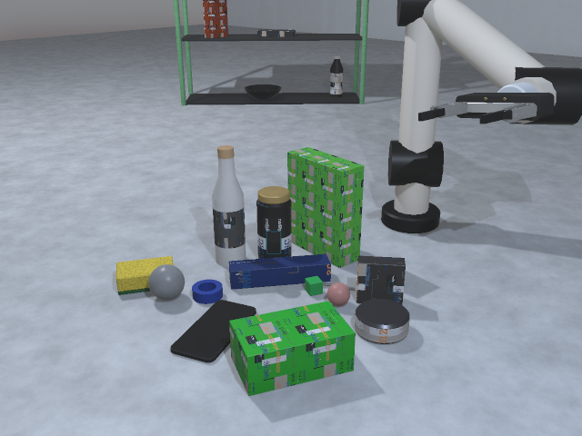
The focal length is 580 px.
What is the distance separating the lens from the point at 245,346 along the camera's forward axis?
30.83 inches

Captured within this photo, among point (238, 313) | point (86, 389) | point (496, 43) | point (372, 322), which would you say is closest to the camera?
point (86, 389)

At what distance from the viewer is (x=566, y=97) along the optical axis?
0.984 meters

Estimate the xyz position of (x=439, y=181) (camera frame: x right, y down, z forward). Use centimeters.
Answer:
(31.6, -7.8, 123.8)

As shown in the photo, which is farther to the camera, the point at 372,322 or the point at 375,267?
the point at 375,267

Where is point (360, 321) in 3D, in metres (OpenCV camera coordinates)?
(0.107, 0.159, 0.901)

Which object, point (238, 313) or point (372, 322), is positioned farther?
point (238, 313)

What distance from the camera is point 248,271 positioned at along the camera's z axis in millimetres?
1042

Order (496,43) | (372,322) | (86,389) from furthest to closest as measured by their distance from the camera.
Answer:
(496,43) → (372,322) → (86,389)

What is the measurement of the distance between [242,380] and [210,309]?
19.1 cm

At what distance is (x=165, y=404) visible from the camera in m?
0.774

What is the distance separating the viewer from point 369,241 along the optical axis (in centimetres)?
123.7

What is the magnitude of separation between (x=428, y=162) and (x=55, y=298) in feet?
2.537

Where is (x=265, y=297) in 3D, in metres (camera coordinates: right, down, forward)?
(-0.046, 0.140, 1.026)

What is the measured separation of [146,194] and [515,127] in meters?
1.363

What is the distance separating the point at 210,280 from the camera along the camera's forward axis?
3.428ft

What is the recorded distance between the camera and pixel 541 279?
108.3 cm

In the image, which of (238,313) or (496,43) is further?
(496,43)

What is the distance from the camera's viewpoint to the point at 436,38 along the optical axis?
45.91 inches

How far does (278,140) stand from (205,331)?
1.144 meters

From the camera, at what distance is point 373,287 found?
99.1cm

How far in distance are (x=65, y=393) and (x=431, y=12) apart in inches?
36.42

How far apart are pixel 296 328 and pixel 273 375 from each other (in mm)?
73
